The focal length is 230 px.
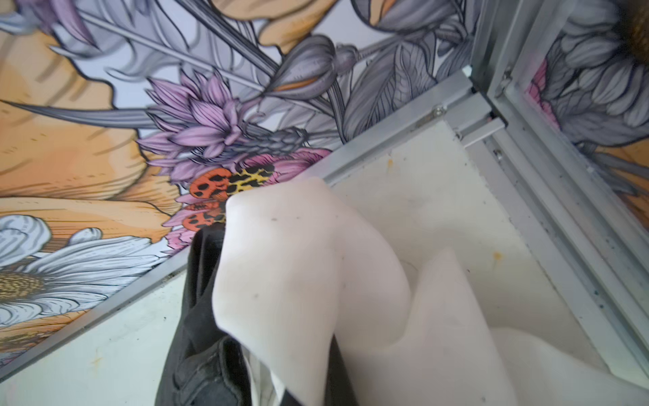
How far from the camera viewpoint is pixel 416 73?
0.698 ft

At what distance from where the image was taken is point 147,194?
0.723ft

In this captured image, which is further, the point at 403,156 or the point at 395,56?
the point at 403,156

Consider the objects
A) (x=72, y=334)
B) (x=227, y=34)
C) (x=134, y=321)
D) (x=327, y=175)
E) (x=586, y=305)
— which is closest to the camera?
(x=227, y=34)

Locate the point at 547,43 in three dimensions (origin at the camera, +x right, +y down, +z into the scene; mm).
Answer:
(179, -126, 178)

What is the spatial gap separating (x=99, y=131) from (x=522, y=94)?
1.175 ft

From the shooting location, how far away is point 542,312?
155 millimetres

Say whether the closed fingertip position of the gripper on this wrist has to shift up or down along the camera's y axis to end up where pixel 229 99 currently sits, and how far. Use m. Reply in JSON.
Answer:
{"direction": "up", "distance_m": 0.129}

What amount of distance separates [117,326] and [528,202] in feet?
1.790

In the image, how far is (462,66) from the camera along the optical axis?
22.6cm

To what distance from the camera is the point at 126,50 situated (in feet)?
0.398

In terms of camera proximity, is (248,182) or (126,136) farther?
(248,182)

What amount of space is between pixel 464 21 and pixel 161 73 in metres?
0.226

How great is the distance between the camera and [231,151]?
0.213 meters

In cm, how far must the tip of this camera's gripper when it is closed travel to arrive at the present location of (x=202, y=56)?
16.1

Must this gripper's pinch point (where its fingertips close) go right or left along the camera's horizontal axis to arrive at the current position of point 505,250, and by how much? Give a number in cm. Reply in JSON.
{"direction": "right", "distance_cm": 14.2}

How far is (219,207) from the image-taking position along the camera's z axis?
29.0 cm

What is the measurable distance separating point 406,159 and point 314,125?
0.307 feet

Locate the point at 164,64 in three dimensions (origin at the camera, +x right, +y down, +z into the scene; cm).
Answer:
(-8.9, -8.2, 13.3)

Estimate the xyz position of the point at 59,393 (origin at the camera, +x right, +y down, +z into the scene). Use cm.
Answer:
(-45.5, 29.3, 39.8)

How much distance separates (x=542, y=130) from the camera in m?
0.214

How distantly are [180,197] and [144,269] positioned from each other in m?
0.206

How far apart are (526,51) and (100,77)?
0.994ft

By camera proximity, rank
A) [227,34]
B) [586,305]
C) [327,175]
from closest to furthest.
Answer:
[227,34]
[586,305]
[327,175]

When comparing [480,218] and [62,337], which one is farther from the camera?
[62,337]

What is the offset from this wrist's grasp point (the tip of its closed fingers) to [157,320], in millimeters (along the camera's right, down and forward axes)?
(-224, 89, 225)

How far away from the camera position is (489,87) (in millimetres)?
214
